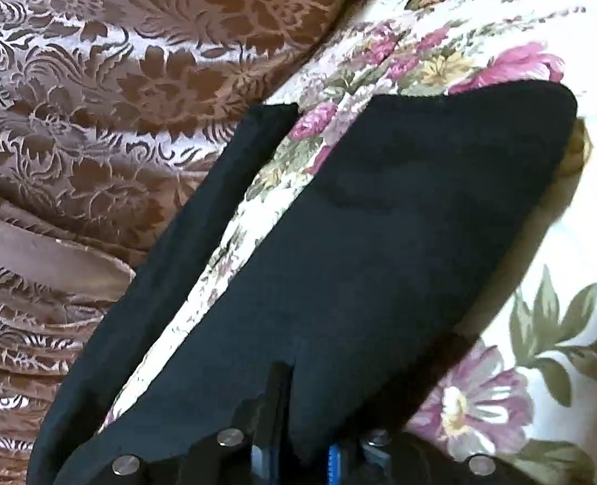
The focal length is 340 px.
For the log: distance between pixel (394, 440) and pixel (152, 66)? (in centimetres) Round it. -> ~52 centimetres.
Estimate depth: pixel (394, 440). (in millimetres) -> ~71 millimetres.
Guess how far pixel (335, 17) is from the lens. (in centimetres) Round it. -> ~43 centimetres.
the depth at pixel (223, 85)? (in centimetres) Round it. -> ~48 centimetres.
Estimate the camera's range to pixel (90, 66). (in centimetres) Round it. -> ~39 centimetres.
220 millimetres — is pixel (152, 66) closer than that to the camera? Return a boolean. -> False
